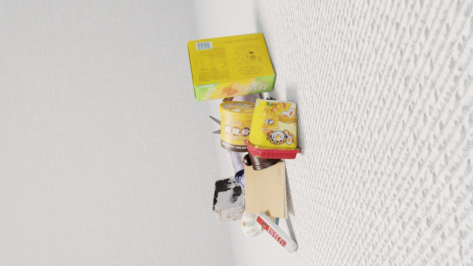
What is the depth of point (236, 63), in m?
0.866
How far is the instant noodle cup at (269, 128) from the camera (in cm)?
77.0
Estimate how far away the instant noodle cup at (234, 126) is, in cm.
91.4
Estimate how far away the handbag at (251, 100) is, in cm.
105.3
